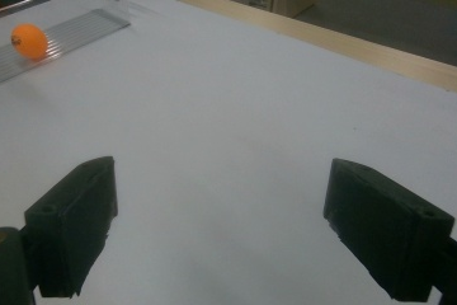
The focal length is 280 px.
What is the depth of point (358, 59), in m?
0.354
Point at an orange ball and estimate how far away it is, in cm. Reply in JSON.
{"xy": [28, 36], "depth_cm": 33.5}
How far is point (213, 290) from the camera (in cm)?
17.0
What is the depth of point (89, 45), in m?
0.384
